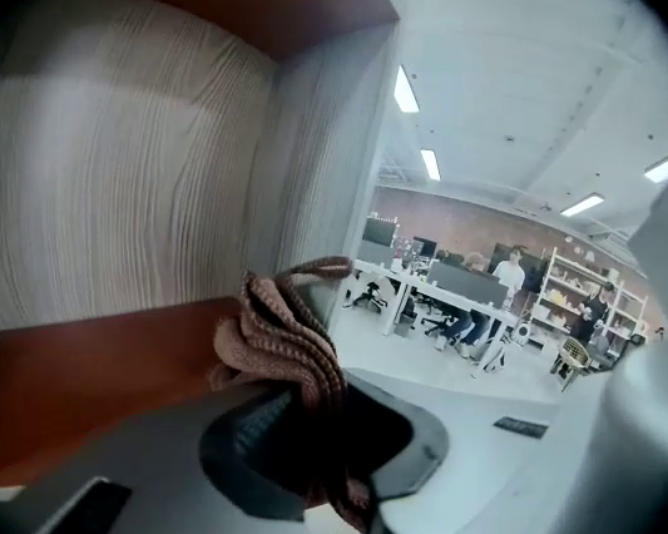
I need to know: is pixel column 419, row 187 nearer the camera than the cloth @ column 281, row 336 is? no
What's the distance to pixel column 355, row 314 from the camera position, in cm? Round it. The range from the camera to pixel column 355, row 314 is 269cm.
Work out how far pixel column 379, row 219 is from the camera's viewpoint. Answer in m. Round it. Along the camera's viewing axis, pixel column 379, row 219 is 2.25m out.
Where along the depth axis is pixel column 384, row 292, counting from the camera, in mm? Looking through the camera, pixel column 384, row 292 is about 2909mm away.
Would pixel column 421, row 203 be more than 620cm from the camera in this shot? no
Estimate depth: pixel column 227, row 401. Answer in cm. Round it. Pixel column 227, row 401 sits 6cm from the camera.
